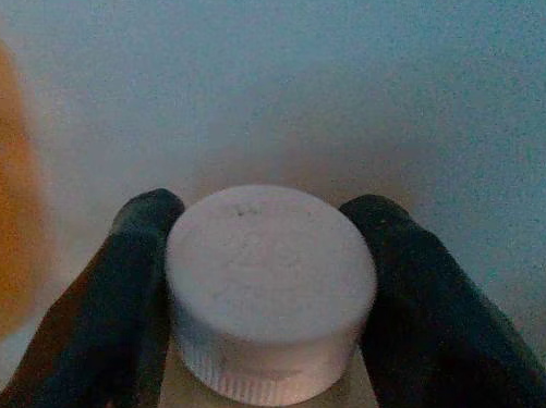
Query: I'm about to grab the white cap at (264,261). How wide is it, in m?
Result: ~0.032 meters
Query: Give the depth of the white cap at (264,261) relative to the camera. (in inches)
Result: ~2.9 inches
